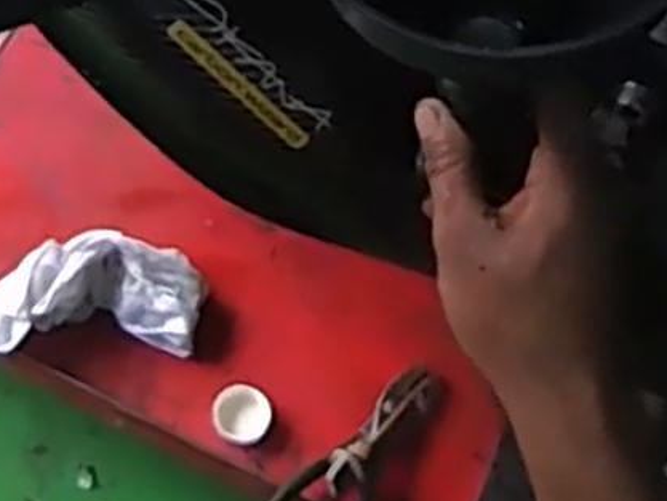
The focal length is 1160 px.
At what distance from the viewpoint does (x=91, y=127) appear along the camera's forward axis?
3.053ft

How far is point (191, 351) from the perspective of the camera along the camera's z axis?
0.848 m

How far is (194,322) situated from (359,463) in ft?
0.504

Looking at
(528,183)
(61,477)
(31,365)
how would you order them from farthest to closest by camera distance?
(61,477) > (31,365) > (528,183)

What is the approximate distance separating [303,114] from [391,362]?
37.4 cm

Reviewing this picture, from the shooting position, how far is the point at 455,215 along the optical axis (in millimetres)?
476

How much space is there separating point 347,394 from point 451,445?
0.080 metres

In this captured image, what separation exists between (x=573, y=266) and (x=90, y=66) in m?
0.225

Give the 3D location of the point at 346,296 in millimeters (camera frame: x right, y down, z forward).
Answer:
(9, 34, 887)

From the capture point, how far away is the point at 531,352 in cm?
46.0

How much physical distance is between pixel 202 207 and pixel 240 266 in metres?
0.059

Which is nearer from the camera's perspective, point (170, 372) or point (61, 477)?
point (170, 372)

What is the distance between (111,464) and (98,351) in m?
0.152

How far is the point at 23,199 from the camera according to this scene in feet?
2.965

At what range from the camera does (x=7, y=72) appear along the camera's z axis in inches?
37.03

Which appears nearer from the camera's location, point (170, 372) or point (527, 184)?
point (527, 184)

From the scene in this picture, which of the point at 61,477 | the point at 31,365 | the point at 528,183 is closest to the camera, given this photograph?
the point at 528,183

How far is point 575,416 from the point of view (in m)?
0.457

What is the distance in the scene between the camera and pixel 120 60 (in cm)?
49.8

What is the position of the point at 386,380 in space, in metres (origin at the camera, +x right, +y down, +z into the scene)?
(0.037, 0.093, 0.859)

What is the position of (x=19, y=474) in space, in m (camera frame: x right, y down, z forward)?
(-0.257, 0.184, 0.947)

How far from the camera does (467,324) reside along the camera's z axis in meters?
0.471
